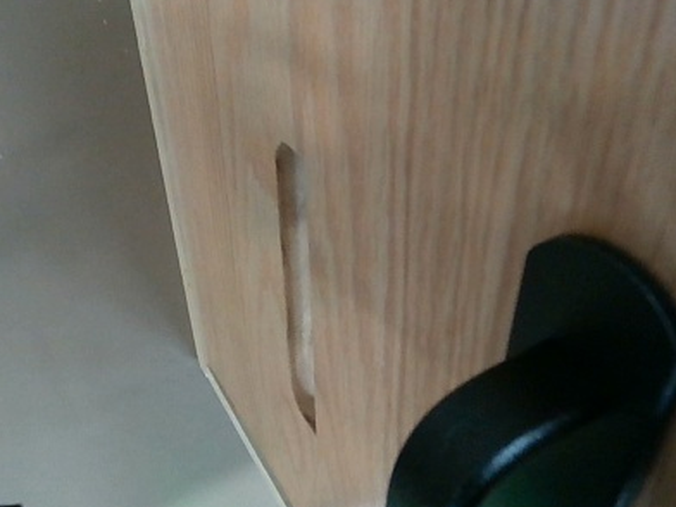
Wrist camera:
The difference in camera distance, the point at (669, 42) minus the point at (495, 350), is -0.053m.
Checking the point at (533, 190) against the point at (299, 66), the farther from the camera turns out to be the point at (299, 66).
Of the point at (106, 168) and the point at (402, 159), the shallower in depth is the point at (402, 159).
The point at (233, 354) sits 0.344m from the camera.
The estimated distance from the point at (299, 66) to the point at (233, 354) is 0.202m.
